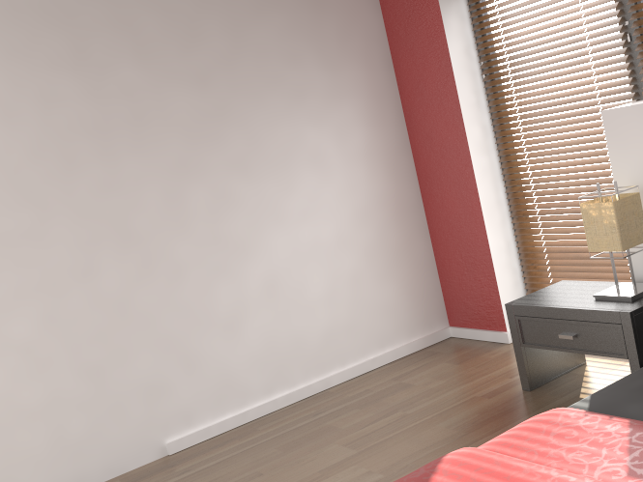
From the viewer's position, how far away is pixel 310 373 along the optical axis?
186 inches

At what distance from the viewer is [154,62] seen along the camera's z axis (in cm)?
427

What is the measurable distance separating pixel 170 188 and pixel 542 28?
2.03m

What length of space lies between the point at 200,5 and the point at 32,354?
1925mm

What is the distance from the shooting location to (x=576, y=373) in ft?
13.4

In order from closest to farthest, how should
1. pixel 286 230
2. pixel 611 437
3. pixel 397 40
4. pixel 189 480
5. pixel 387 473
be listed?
1. pixel 611 437
2. pixel 387 473
3. pixel 189 480
4. pixel 286 230
5. pixel 397 40

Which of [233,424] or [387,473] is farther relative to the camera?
[233,424]

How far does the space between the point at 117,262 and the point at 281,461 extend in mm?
1239

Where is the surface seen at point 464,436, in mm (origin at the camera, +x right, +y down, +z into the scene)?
(607, 829, 3630)

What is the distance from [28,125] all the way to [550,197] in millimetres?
2645

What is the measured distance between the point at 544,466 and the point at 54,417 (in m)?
2.48

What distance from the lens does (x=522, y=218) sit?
15.6ft

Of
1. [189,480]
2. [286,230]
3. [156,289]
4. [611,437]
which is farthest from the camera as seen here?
[286,230]

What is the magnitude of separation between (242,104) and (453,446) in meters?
2.09

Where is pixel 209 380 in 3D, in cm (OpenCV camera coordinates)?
(-57, 71, 440)

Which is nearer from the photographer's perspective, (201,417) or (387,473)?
(387,473)

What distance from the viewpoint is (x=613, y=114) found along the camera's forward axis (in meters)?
3.73

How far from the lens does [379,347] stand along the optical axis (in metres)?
4.96

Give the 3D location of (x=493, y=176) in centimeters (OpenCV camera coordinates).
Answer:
(96, -36, 478)

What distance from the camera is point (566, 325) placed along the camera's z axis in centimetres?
368

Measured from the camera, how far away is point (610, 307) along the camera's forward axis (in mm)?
3500

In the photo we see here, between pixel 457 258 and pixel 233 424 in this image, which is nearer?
pixel 233 424

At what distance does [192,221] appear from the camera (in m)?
4.36
